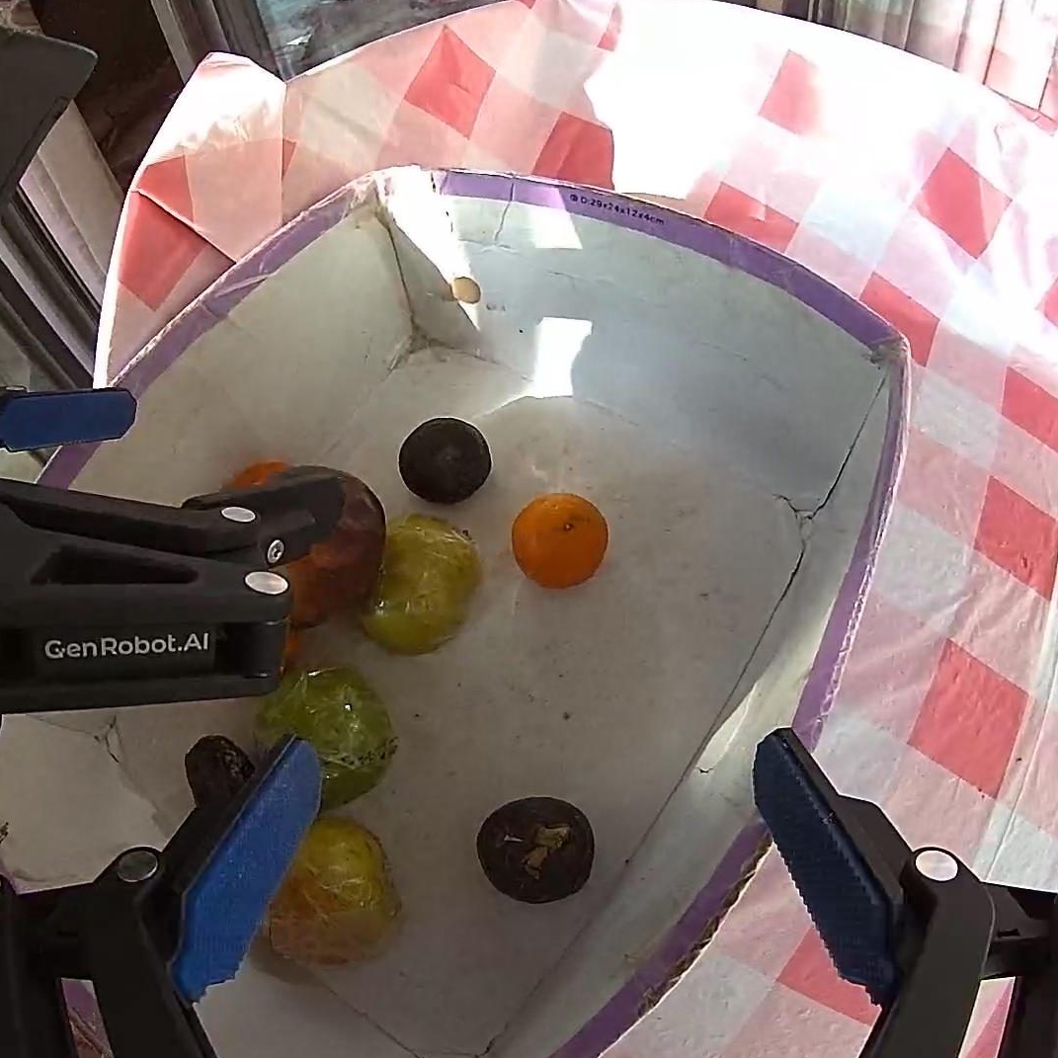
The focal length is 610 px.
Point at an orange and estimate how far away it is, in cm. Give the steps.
Pixel: (560, 532)
Edges: (512, 540), (607, 540)
Apparent size = 607 - 512 = 95 px
Real size ≈ 3.9 cm
Distance from the camera = focal length × real size / apparent size = 610 × 3.9 / 95 = 25.0 cm
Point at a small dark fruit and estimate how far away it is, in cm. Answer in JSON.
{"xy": [219, 769], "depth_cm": 21.6}
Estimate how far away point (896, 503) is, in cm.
26.6
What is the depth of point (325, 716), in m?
0.22
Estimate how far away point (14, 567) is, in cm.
6.5
